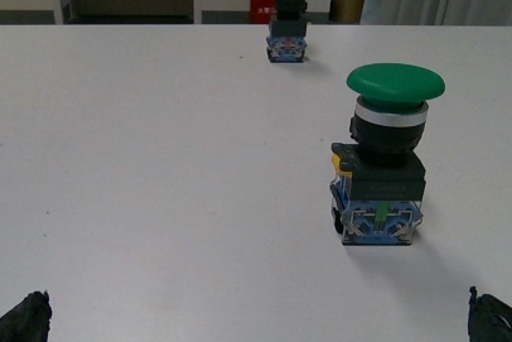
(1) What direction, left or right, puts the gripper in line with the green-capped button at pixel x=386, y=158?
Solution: right
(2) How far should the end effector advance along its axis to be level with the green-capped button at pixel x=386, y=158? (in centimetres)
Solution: 12 centimetres
